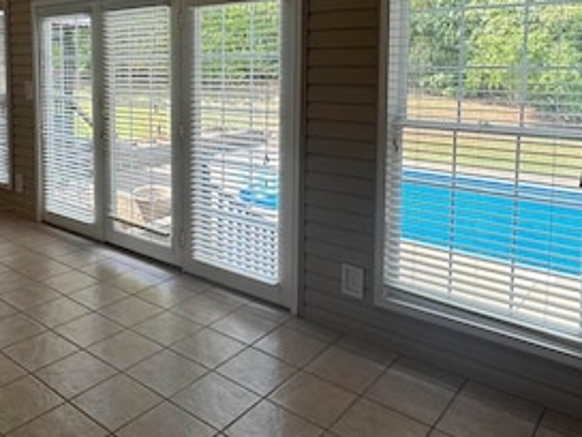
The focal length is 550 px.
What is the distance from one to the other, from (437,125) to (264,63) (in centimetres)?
107

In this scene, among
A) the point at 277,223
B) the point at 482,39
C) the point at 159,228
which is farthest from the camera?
the point at 159,228

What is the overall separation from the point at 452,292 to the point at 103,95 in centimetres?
283

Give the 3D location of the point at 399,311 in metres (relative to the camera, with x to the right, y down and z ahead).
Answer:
(0.51, 0.43, 3.17)

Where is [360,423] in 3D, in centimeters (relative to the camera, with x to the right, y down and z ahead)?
(24, 82, 266)

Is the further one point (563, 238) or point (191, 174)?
point (191, 174)

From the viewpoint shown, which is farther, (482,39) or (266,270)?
(266,270)

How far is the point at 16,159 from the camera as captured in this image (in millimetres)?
5033

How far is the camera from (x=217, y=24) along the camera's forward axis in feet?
11.1

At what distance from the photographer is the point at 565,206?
2645 mm

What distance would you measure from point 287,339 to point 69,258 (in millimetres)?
1932

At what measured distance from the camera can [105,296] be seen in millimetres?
3570

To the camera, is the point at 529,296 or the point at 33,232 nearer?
the point at 529,296

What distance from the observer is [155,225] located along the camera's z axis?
4144 mm

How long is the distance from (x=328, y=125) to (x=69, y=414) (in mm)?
1912

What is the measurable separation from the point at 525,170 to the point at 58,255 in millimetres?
3267

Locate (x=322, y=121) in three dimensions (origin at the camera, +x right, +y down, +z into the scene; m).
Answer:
(0.15, -0.57, 3.13)

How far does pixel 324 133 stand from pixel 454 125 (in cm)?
70

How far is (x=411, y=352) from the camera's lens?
3196 millimetres

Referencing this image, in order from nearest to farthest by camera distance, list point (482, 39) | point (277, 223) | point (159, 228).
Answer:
point (482, 39) → point (277, 223) → point (159, 228)

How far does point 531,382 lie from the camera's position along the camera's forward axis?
292 centimetres

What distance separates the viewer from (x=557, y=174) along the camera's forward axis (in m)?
2.62

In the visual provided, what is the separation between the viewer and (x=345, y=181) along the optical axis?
315 cm
